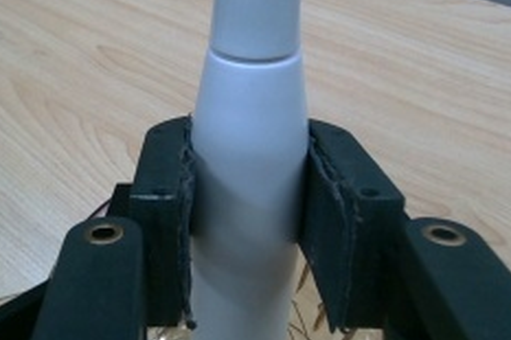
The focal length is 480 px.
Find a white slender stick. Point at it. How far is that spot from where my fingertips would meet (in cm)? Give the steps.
Where the fingertips would meet: at (240, 154), depth ≈ 11.2 cm
White slender stick: at (251, 110), depth ≈ 8.1 cm
Forward = object depth - fingertip depth = 8.1 - 11.2 = -3.1 cm
Right of the fingertips ≈ -0.1 cm
Down from the fingertips ≈ -0.9 cm
Total distance = √(forward² + right² + down²) = √((-3.1)² + (-0.1)² + (-0.9)²) = 3.2 cm
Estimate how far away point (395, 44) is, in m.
0.309
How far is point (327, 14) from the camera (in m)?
0.332
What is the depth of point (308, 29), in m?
0.323
